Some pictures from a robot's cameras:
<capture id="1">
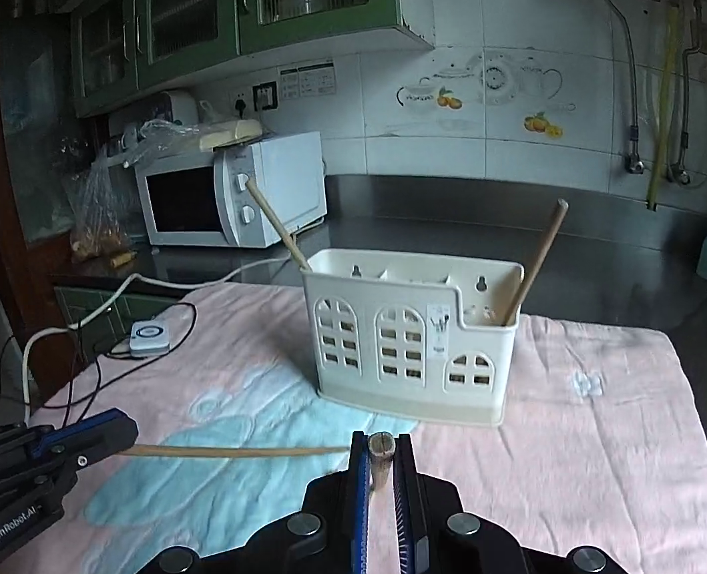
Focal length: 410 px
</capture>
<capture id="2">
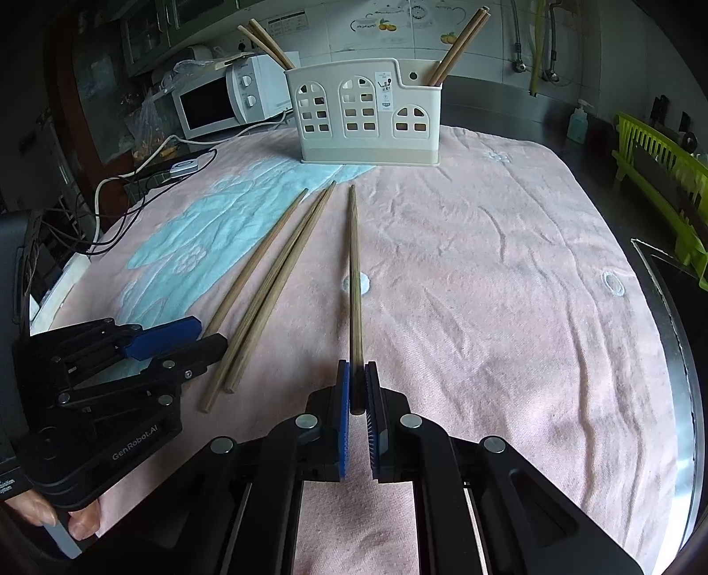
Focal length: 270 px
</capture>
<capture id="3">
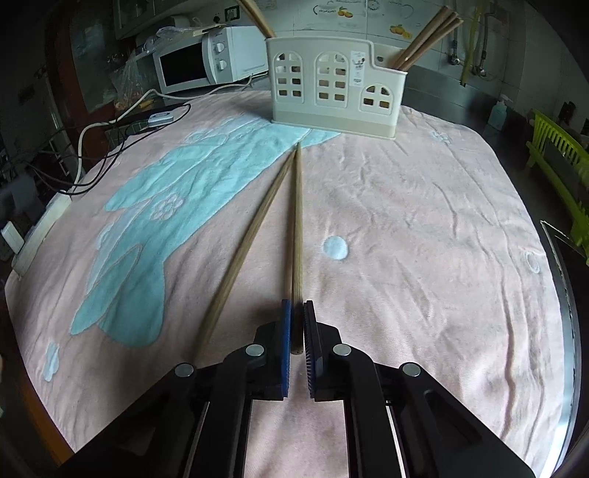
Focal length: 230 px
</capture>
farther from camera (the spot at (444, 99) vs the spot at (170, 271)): the spot at (444, 99)
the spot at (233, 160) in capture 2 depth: 42.6 cm
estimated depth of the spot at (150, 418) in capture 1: 40.2 cm
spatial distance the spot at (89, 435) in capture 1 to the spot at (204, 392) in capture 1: 28.4 cm
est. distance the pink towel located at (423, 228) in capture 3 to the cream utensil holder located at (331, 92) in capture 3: 21.8 cm
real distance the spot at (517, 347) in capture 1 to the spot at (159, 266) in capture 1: 83.7 cm
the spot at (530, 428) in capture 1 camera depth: 34.8 cm
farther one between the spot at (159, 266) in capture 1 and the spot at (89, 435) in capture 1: the spot at (159, 266) in capture 1
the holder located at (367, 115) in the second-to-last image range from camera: 27.4 cm
